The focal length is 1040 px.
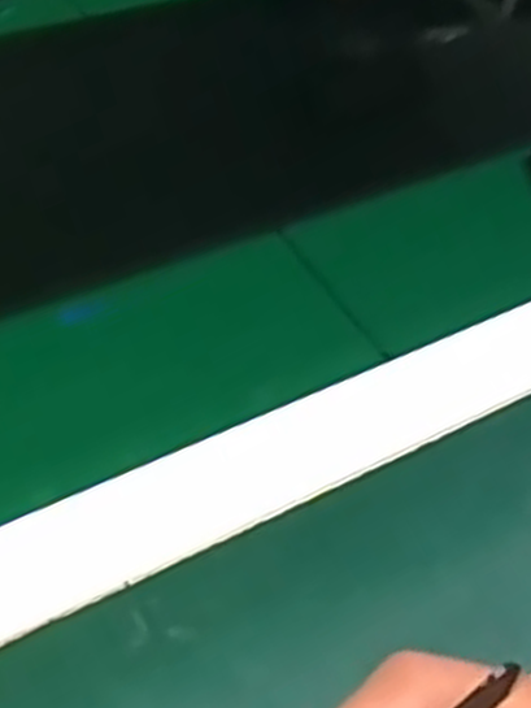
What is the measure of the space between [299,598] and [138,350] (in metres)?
0.14

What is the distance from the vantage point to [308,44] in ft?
5.47

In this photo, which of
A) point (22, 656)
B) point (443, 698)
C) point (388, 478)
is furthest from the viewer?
point (388, 478)

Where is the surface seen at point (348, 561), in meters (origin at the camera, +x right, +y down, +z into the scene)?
(0.029, 0.075, 0.387)

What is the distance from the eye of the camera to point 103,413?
1.505ft

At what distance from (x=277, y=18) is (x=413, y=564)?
1.37 metres

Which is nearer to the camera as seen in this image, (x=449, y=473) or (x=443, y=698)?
(x=443, y=698)

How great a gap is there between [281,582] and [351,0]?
55.11 inches

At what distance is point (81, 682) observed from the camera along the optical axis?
348mm

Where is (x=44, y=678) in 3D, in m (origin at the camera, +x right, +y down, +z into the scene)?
(-0.073, 0.107, 0.346)

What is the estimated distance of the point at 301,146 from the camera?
5.977 feet

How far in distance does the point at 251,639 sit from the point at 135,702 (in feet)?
0.15

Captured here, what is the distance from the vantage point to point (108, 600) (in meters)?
0.36

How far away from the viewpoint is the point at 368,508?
402mm

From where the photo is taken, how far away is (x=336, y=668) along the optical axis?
1.197 feet

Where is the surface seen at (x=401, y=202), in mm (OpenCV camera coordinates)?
(89, -101, 689)

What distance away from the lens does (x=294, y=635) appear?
370 mm

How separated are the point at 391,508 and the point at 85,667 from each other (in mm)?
127

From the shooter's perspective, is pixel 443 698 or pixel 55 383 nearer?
pixel 443 698

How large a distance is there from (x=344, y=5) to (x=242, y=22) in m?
0.17

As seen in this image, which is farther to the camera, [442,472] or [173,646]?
[442,472]

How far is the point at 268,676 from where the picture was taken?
0.36 metres

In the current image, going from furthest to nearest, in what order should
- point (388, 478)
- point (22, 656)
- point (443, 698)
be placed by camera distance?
point (388, 478)
point (22, 656)
point (443, 698)
